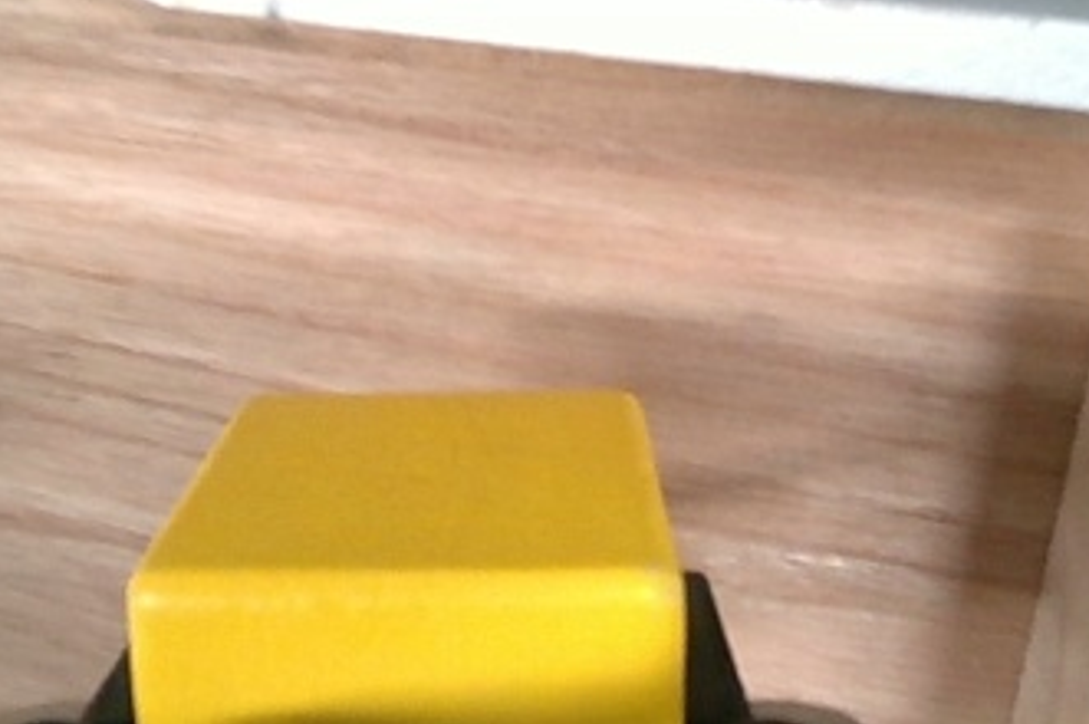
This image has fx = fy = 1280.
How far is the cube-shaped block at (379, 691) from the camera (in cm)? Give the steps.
Actual size ≈ 4.8 cm
Edge pixels: (136, 691), (682, 691)
Size in pixels = 682 − 136 = 546 px
Distance = focal length × actual size / size in pixels = 1280 × 4.8 / 546 = 11.3 cm
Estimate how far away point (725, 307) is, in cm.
20.7
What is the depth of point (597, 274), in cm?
20.9
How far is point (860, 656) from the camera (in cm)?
22.2
